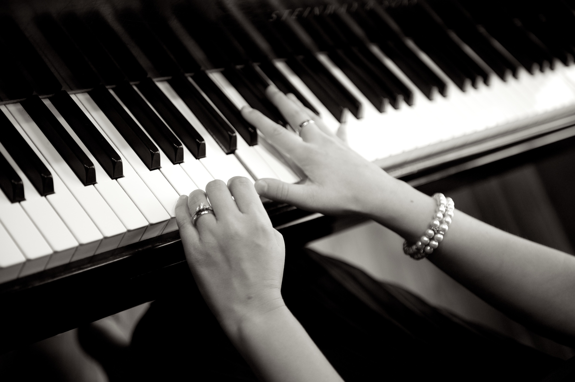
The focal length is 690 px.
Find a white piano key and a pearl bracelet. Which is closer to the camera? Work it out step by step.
White piano key: pixel (62, 195), depth: about 51.6 cm
Pearl bracelet: pixel (433, 229), depth: about 61.3 cm
Comparison: 51.6 < 61.3
Answer: white piano key
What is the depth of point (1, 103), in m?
0.559
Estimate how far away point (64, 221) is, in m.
0.501
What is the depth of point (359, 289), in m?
0.714
